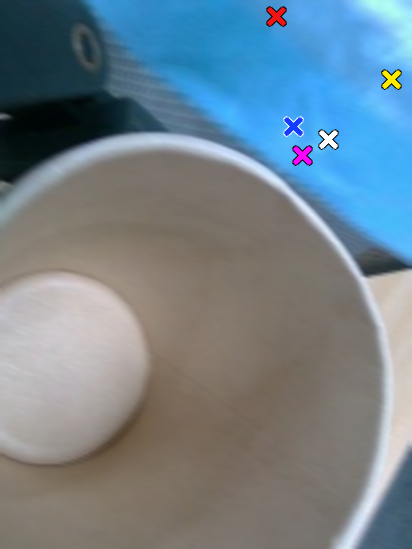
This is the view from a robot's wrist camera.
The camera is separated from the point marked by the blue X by 0.09m.
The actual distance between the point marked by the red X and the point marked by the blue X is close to 0.02m.
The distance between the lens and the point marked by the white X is 0.10m.
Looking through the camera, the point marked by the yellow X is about 0.09m away.
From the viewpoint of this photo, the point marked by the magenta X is 0.09m away.
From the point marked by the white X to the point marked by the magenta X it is 0.01m.
